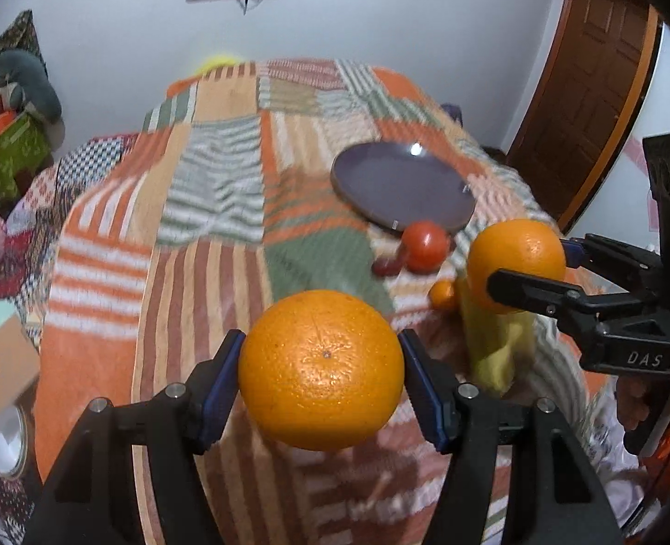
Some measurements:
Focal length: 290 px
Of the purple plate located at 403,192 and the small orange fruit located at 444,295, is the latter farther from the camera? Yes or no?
No.
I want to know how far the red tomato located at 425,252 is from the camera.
About 0.253 m from the camera.
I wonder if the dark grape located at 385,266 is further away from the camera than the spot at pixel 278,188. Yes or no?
No.
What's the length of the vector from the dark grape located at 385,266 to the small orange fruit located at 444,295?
That's roughly 0.059 m.
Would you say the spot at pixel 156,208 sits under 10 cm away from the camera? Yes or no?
No.
